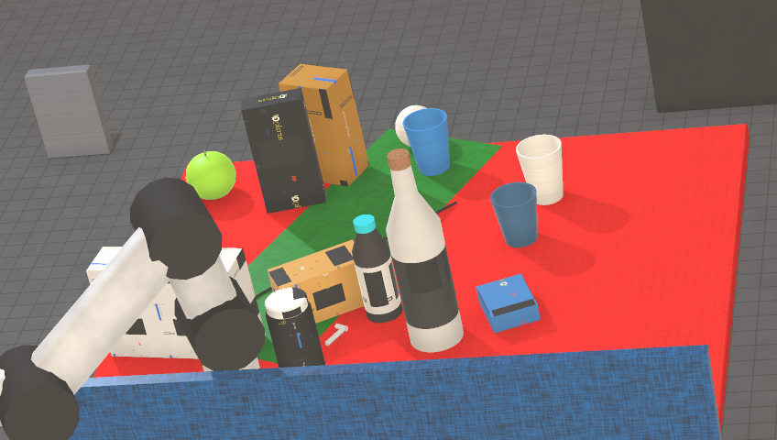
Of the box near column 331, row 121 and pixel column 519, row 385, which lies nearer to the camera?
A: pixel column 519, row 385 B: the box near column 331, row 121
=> A: pixel column 519, row 385
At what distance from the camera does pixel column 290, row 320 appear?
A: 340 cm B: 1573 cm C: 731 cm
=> A: 340 cm
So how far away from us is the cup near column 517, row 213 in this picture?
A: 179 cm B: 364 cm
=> B: 364 cm
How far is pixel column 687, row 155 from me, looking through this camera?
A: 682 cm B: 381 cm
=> B: 381 cm
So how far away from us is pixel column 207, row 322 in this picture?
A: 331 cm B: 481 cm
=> A: 331 cm
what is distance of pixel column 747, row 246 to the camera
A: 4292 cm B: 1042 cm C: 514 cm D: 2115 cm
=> C: 514 cm
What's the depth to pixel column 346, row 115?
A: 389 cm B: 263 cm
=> A: 389 cm
